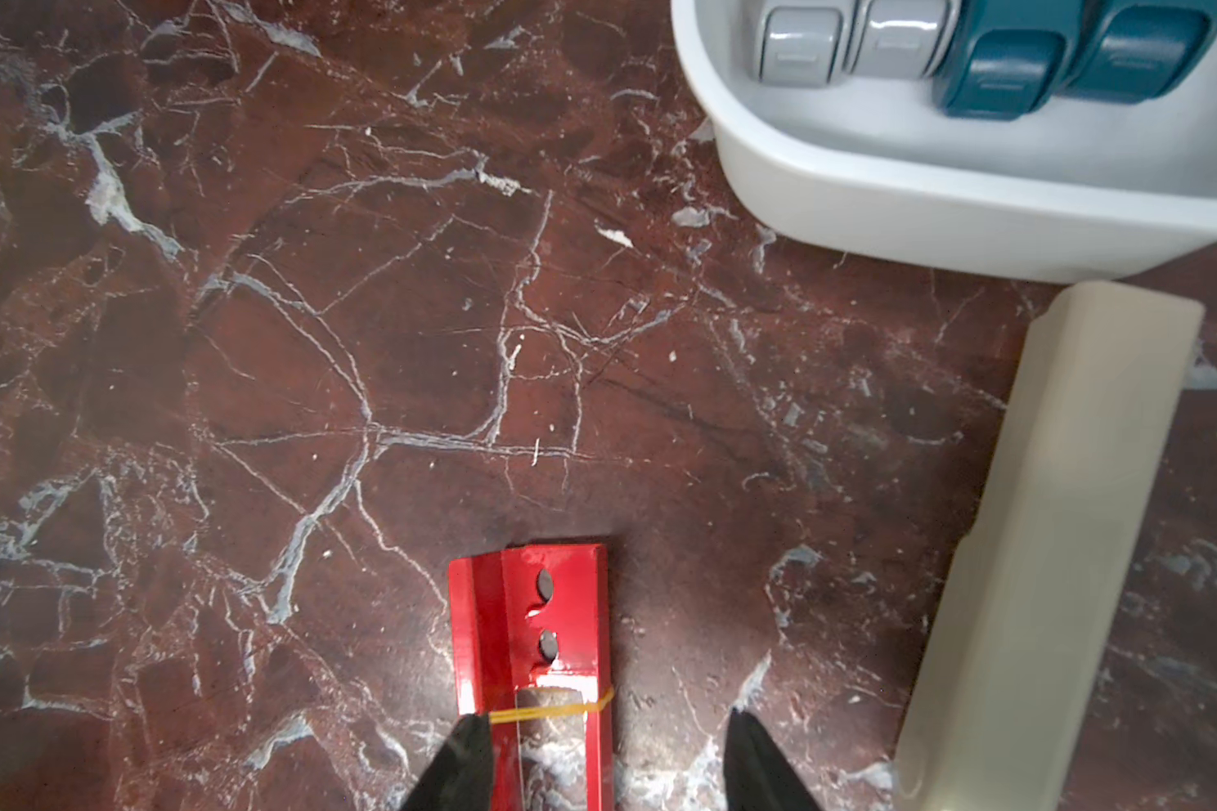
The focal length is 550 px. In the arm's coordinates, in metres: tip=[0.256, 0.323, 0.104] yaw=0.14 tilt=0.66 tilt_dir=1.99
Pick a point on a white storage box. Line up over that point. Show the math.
White storage box: at (1121, 168)
Where the gripper would land: (664, 643)
Offset right in the image ≈ 0.144 m
Offset up in the image ≈ 0.138 m
Image right, in the arm's axes = (cos(yaw), sin(yaw)) = (cos(0.14), sin(0.14)) = (0.990, 0.140)
Image up, in the arm's axes = (-sin(yaw), cos(yaw)) = (-0.140, 0.990)
Move = offset right × image right + offset up × image up = 0.144 × (0.990, 0.140) + 0.138 × (-0.140, 0.990) = (0.123, 0.157) m
New position = tip + move = (0.256, 0.323) + (0.123, 0.157) = (0.379, 0.480) m
Length of the move = √(0.123² + 0.157²) = 0.199 m
Lined up before the move (within 0.02 m)? 0.199 ≥ 0.02, so no
